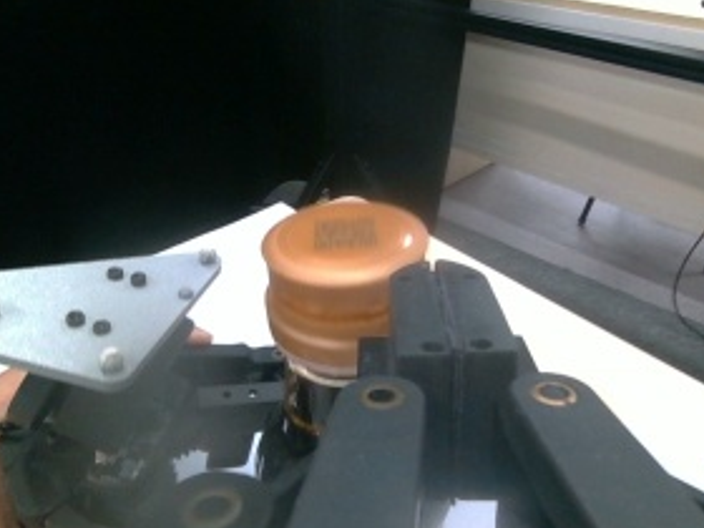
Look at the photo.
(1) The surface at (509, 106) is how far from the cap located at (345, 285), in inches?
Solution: ~62.8 in
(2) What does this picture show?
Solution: A dark robotic gripper is next to a container with a rounded orange-brown top, with a silver metal plate to the left and a white tabletop behind.
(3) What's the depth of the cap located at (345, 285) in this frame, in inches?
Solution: 4.4 in, roughly.
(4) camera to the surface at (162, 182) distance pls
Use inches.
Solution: The depth is 42.0 in.
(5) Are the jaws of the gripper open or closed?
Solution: They look closed.
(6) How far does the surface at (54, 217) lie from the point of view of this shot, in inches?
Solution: I'd say 37.2 in.
